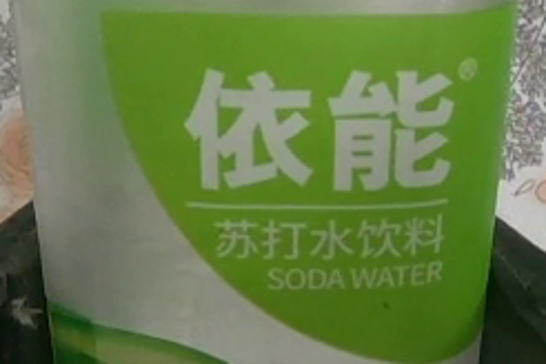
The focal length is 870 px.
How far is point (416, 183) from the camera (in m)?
0.088
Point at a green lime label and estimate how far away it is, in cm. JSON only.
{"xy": [320, 149], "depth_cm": 8.5}
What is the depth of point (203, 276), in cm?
9.0
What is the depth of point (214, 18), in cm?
8.2
